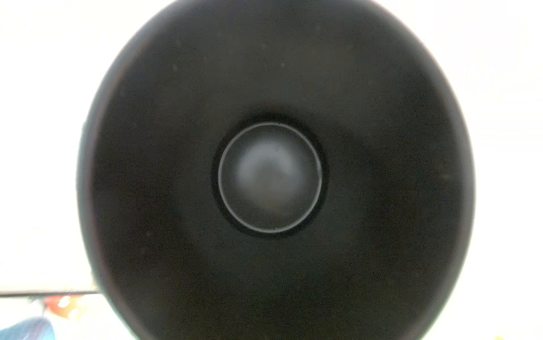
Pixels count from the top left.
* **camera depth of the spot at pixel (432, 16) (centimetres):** 20.8
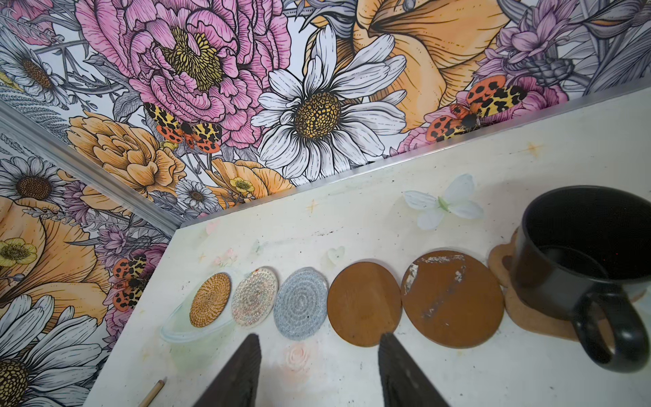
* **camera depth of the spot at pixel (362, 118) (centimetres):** 43.6
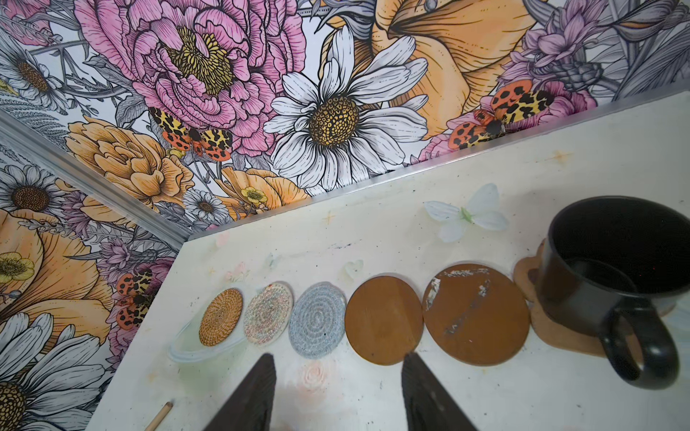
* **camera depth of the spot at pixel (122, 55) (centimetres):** 39.6
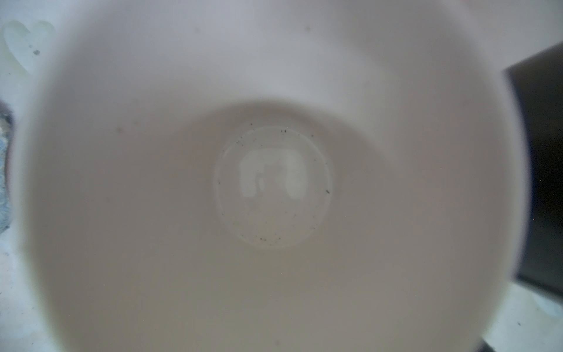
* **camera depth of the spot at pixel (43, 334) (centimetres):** 4.5
